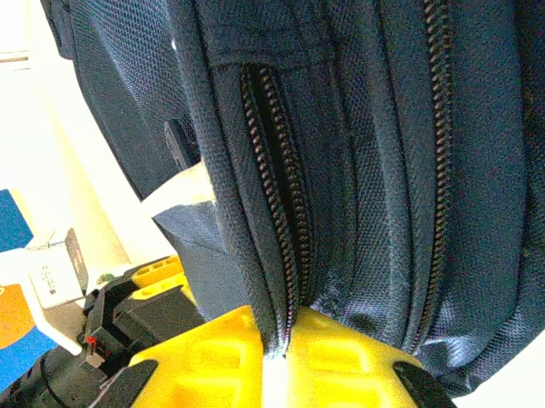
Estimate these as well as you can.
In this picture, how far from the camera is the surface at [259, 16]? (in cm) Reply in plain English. Roughly 7.0 centimetres from the viewpoint.
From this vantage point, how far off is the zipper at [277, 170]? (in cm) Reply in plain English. 7.7 centimetres, roughly.
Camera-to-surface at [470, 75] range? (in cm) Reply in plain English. Estimated at 7.8 centimetres.
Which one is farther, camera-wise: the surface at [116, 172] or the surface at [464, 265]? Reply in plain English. My answer is the surface at [116, 172].
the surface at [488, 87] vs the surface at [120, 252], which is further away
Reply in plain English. The more distant is the surface at [120, 252].
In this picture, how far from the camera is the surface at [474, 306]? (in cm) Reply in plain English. Its depth is about 10.0 centimetres.
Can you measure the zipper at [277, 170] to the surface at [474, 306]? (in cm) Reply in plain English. Around 7.5 centimetres, point to point.
